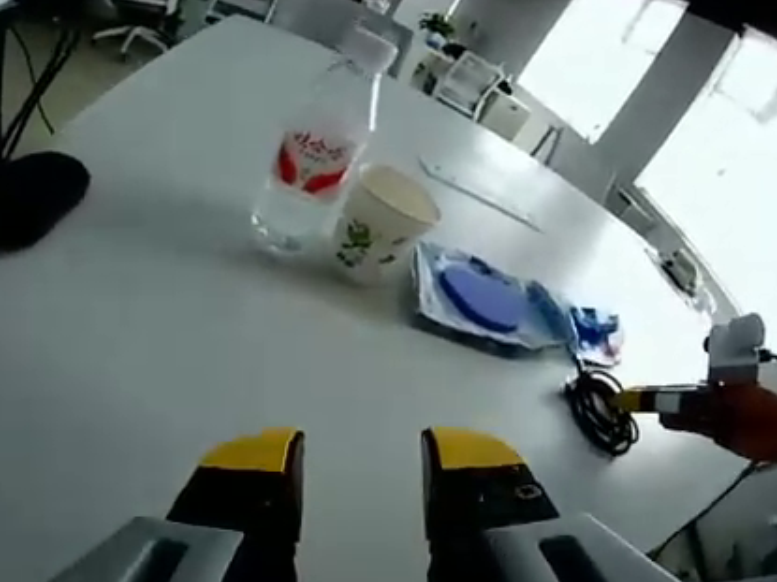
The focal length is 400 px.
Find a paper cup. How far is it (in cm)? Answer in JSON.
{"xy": [382, 221], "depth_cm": 28.0}
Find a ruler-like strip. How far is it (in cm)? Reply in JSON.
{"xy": [485, 186], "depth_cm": 69.8}
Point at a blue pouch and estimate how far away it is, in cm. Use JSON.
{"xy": [482, 296], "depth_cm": 38.2}
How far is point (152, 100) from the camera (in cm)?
38.2
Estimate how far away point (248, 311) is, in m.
0.250
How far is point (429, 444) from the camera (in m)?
0.098
